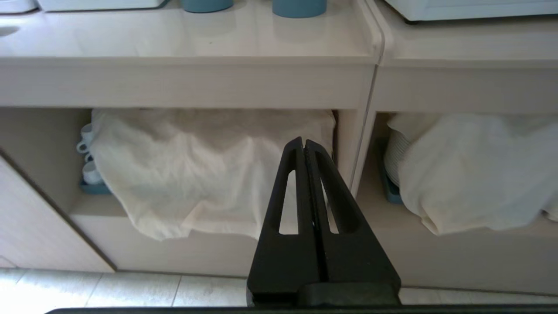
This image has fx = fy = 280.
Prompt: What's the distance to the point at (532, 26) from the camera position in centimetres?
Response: 50.9 centimeters

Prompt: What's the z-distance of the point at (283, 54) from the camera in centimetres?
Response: 46.2 centimeters

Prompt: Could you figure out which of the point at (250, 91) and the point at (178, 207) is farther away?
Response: the point at (178, 207)

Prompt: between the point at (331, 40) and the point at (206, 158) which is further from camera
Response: the point at (206, 158)

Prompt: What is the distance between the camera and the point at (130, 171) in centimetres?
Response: 81.4 centimeters

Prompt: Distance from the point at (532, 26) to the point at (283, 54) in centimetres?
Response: 45.6 centimeters

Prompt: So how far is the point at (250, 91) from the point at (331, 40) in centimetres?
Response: 16.5 centimeters

